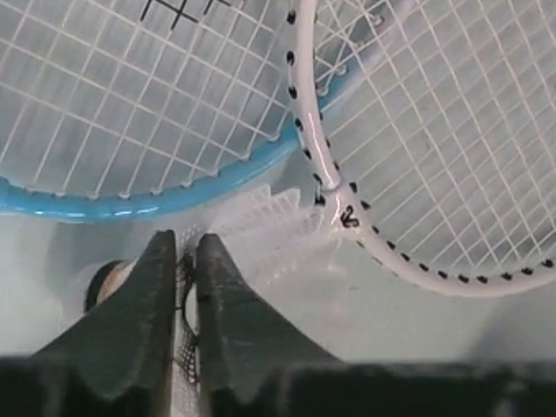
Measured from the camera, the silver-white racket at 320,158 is 20 cm away.
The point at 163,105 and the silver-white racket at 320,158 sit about 5 cm from each other.
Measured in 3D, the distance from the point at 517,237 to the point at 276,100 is 12 cm.
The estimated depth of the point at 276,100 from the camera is 19 cm.
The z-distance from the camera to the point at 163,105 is 18 cm.
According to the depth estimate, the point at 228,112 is 19 cm from the camera.
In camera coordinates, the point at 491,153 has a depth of 24 cm.
